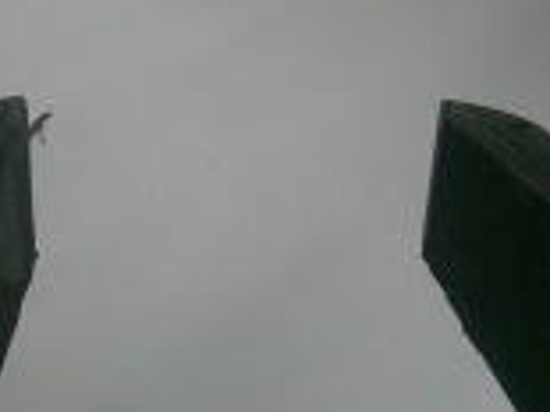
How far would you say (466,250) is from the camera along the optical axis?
0.321 ft

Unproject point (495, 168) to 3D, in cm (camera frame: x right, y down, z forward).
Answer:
(2.4, -0.4, 9.1)

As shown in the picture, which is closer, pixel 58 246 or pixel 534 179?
pixel 534 179

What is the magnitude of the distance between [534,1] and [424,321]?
0.549ft

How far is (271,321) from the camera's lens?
0.656 ft

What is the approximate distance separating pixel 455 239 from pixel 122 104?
0.16 m

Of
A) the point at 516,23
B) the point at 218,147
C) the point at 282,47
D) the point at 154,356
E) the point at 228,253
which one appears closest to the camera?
the point at 154,356

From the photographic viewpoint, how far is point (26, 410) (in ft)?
0.56

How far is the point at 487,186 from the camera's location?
9.3 centimetres

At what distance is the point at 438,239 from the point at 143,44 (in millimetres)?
178

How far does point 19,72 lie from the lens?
0.24 meters

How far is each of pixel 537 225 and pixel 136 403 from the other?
0.12 meters

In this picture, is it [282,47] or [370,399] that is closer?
[370,399]

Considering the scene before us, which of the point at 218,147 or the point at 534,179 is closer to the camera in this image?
the point at 534,179

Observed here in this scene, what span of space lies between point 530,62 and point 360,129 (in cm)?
8.1

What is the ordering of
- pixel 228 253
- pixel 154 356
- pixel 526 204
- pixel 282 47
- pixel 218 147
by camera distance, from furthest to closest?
pixel 282 47, pixel 218 147, pixel 228 253, pixel 154 356, pixel 526 204

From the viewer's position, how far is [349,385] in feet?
0.63

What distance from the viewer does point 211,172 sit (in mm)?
228

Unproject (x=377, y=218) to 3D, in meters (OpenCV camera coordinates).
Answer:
(0.028, 0.003, 0.229)

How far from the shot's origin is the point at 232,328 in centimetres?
19.6

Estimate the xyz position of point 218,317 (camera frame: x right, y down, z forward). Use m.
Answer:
(-0.015, 0.028, 0.197)

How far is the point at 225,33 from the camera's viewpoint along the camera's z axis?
0.27 m

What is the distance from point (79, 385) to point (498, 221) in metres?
0.12
